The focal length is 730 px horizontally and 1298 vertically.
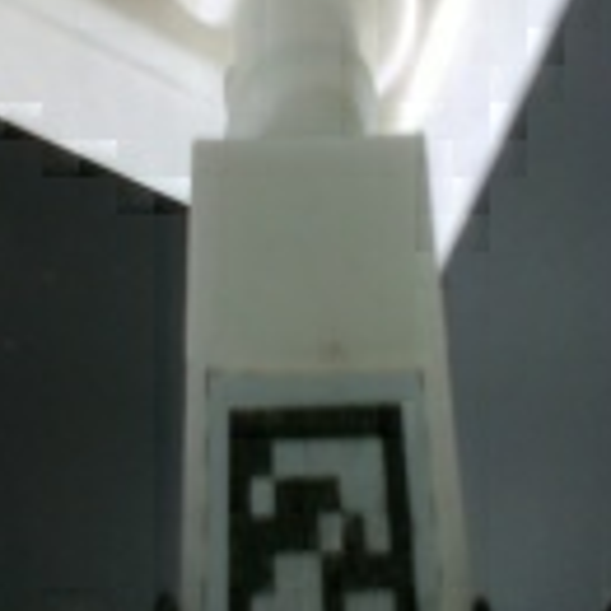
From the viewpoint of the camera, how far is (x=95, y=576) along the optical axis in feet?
1.021

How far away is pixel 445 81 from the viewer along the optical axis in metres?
0.179

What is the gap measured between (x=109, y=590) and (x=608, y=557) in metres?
0.213

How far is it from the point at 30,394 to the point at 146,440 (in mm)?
43

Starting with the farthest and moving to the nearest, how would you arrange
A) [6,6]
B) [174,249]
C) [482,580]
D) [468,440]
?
1. [482,580]
2. [468,440]
3. [174,249]
4. [6,6]

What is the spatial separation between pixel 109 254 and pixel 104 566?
0.104 m

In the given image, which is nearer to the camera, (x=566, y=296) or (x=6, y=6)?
(x=6, y=6)

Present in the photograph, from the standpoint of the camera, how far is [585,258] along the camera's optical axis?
0.811ft

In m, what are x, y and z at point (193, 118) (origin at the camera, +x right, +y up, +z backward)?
(-0.028, 0.026, -0.180)

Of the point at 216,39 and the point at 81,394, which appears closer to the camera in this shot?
the point at 216,39

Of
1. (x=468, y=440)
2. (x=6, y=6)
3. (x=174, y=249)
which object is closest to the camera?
(x=6, y=6)

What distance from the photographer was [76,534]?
0.298 meters

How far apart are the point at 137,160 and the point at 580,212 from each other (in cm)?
14.1

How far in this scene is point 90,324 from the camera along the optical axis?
249 mm

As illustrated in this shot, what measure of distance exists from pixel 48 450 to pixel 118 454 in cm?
2.6

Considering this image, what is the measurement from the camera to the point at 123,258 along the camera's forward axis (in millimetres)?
238

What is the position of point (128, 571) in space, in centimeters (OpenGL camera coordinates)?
(-7.5, -6.3, -31.0)

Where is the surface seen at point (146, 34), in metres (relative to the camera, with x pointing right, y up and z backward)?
(-0.037, 0.036, -0.171)

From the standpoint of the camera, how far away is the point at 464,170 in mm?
190

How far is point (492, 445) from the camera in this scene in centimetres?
28.5

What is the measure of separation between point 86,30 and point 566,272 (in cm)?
16.2

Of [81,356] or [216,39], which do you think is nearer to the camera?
[216,39]

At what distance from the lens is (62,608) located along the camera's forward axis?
32.0 centimetres
